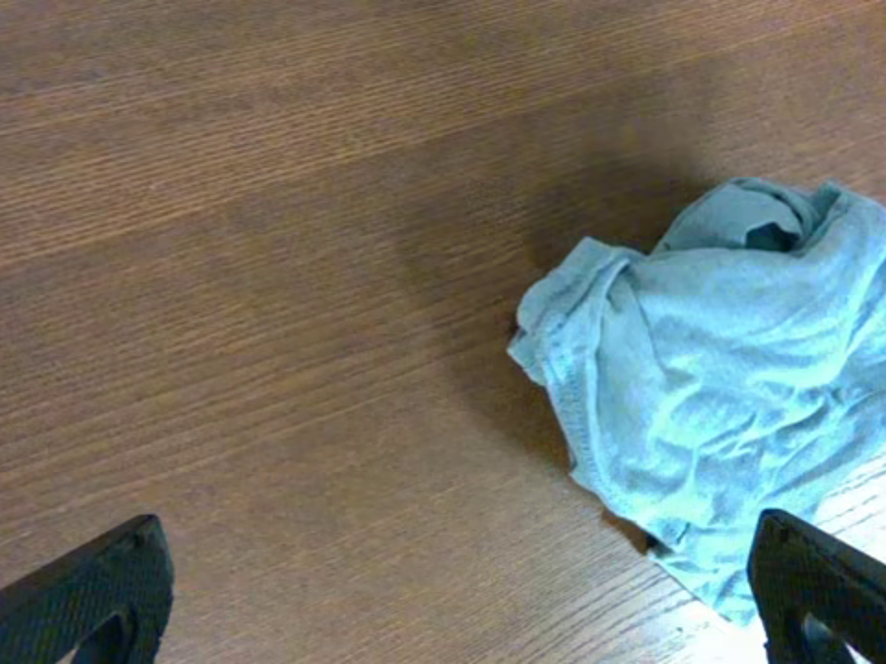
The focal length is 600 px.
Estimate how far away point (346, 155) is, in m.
0.272
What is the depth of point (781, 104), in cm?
32.9
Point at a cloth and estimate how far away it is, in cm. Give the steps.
Position in the image: (731, 353)
Endpoints: (605, 502), (841, 187)
Size in pixels = √((841 - 605)² + (502 - 187)²) = 394 px
True size ≈ 16.0 cm
Distance = focal length × true size / size in pixels = 600 × 16.0 / 394 = 24.4 cm
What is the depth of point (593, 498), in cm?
29.6
